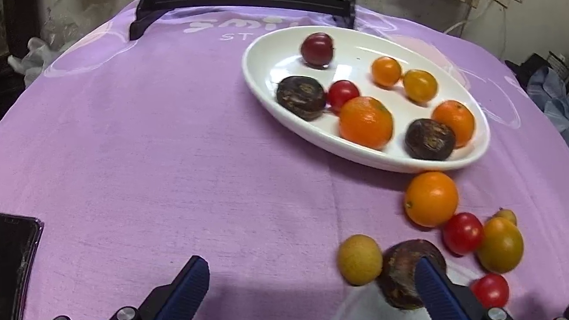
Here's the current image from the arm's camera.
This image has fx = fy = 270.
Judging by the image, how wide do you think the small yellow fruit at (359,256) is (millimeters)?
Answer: Best guess: 25 millimeters.
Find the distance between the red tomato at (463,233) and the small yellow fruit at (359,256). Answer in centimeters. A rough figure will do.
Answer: ~8 centimeters
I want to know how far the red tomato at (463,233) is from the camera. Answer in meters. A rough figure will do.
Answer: Depth: 0.15 meters.
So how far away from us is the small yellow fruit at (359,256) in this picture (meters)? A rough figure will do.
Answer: About 0.14 meters from the camera.
